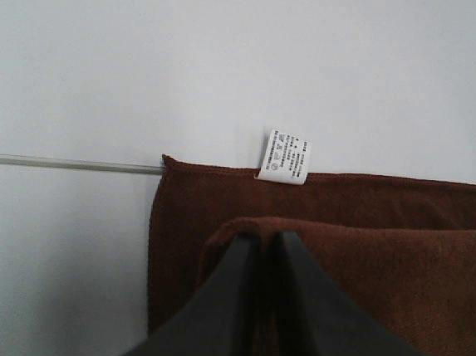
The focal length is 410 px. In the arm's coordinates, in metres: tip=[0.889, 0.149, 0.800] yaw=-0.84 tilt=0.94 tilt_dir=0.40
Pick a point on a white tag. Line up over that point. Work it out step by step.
White tag: at (284, 157)
Going straight down, the gripper lands at: (264, 262)
Offset right in the picture ≈ 0.043 m
Offset up in the picture ≈ 0.077 m
Picture right, in the arm's axes = (cos(yaw), sin(yaw)) = (cos(-0.84), sin(-0.84)) = (0.667, -0.745)
Picture up, in the arm's axes = (-sin(yaw), cos(yaw)) = (0.745, 0.667)
Move = offset right × picture right + offset up × picture up = 0.043 × (0.667, -0.745) + 0.077 × (0.745, 0.667) = (0.086, 0.019) m
Goal = tip + move = (0.889, 0.149) + (0.086, 0.019) = (0.975, 0.168) m
Distance to move = √(0.086² + 0.019²) = 0.088 m
Lined up before moving (within 0.02 m)? 0.088 ≥ 0.02, so no
